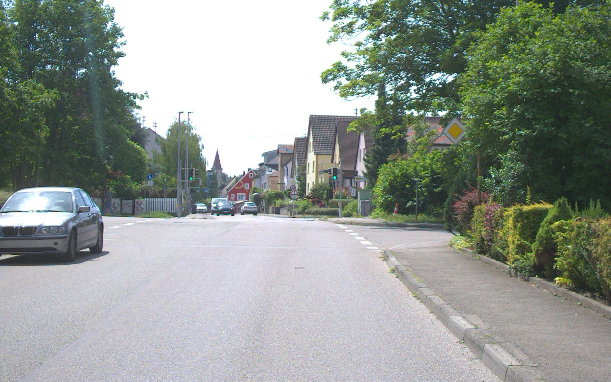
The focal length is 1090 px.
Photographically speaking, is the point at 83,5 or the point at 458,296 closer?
the point at 458,296

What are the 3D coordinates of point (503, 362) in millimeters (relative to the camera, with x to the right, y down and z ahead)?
(1572, 1372, 8579)

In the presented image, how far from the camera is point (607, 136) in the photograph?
1660cm

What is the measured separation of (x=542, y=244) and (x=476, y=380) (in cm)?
685

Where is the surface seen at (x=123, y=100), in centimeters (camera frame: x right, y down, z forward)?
(-1105, -528, 6694)

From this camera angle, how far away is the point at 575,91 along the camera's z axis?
55.7ft

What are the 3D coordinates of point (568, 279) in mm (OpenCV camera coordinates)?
(3349, 1158, 13791)

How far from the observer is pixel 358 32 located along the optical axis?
146 ft

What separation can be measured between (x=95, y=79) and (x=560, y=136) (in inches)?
1961

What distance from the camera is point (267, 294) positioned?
46.9ft

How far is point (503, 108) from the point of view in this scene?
18.9 m

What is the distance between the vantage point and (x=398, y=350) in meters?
9.78

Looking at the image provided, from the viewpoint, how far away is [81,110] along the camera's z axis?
2512 inches

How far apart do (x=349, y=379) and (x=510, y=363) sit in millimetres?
1247

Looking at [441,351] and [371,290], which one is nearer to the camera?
[441,351]

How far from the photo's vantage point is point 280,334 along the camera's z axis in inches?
419

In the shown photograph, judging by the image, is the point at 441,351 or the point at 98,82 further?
the point at 98,82

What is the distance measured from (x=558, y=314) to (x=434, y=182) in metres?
39.6

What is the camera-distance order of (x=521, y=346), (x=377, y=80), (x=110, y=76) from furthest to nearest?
(x=110, y=76) → (x=377, y=80) → (x=521, y=346)

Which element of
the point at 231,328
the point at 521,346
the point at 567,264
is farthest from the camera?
the point at 567,264

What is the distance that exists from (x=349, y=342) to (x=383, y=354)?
2.63 feet

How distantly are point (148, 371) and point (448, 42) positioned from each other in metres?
35.9

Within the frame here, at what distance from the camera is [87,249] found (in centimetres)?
2074
